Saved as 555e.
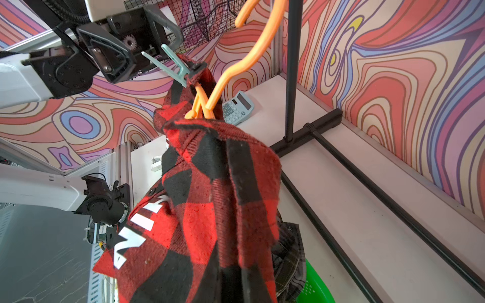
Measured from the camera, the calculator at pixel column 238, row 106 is 26 inches away.
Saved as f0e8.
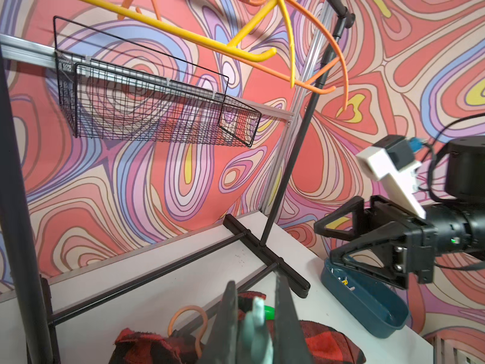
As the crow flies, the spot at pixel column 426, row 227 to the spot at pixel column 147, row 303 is 22 inches.
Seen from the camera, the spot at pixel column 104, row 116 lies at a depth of 17 inches.
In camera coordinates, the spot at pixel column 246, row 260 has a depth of 27 inches.
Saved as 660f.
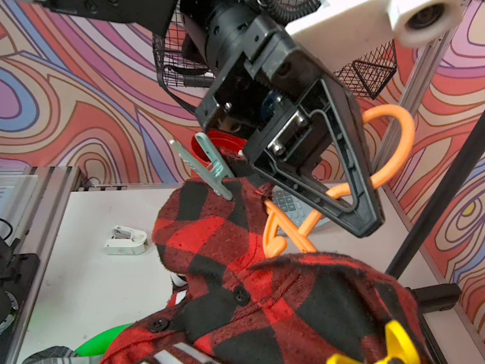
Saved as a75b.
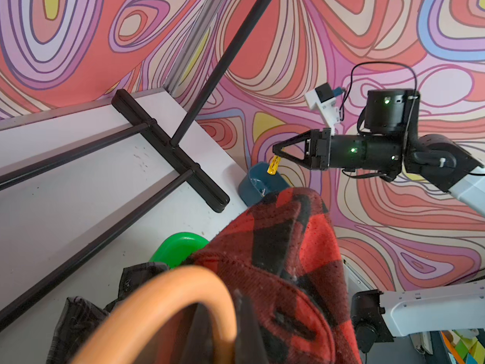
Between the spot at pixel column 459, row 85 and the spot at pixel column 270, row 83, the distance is 17 inches.
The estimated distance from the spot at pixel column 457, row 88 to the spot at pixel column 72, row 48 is 33 inches.
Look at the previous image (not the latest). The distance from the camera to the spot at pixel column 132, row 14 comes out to 9 inches.
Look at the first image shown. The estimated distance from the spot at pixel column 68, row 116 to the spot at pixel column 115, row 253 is 24 inches.
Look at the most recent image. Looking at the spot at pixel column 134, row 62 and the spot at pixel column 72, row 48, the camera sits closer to the spot at pixel column 72, row 48.
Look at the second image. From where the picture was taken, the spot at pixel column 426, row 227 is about 9 inches away.
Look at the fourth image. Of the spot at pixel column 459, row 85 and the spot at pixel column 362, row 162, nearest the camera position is the spot at pixel column 362, row 162.
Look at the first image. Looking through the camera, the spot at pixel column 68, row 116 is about 23 inches away.
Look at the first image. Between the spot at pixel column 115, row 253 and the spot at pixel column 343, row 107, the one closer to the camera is the spot at pixel column 115, row 253.
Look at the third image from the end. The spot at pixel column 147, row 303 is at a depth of 19 inches.
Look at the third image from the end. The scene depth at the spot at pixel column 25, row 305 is 10 inches.
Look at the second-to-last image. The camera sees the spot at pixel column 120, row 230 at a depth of 23 inches.
